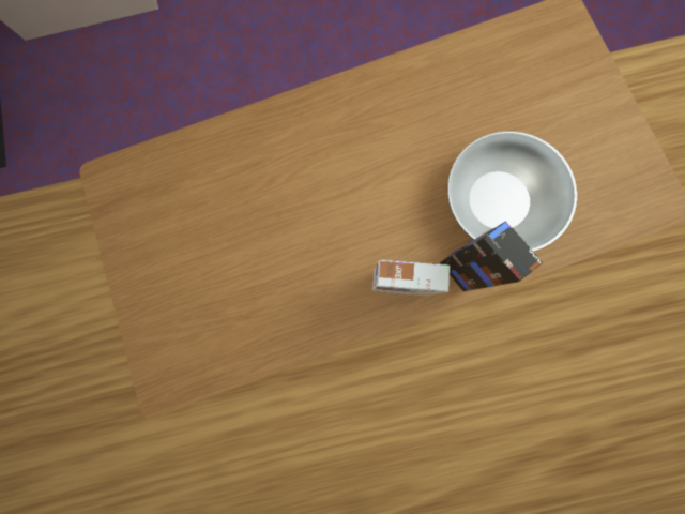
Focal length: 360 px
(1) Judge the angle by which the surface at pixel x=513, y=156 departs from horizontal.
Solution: around 35 deg
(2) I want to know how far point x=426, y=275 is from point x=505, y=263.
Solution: around 2.6 inches
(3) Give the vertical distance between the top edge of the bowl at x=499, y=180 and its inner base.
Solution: around 1.3 inches
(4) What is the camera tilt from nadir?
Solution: around 9 deg
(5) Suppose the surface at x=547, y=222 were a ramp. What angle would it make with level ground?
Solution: around 40 deg
